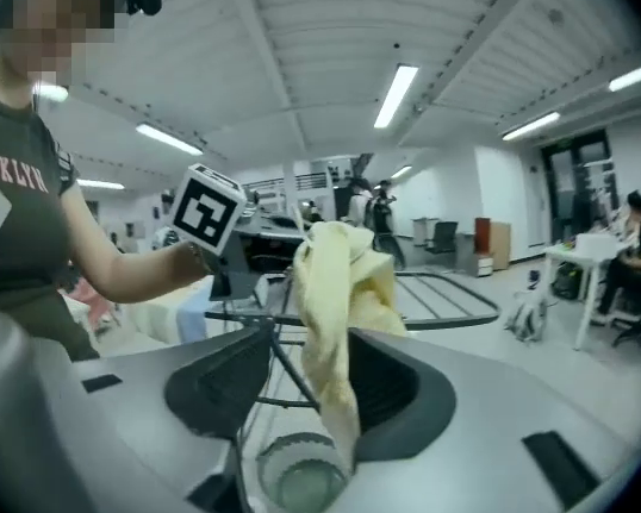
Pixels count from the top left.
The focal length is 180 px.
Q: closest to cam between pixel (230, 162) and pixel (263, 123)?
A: Pixel (263, 123)
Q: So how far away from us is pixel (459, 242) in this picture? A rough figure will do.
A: 10 feet
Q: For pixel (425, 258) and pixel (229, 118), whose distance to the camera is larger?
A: Pixel (425, 258)
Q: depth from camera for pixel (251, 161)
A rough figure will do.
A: 12 feet
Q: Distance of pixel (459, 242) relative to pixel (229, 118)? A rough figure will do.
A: 15 feet
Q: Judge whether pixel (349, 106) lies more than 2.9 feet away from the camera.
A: Yes
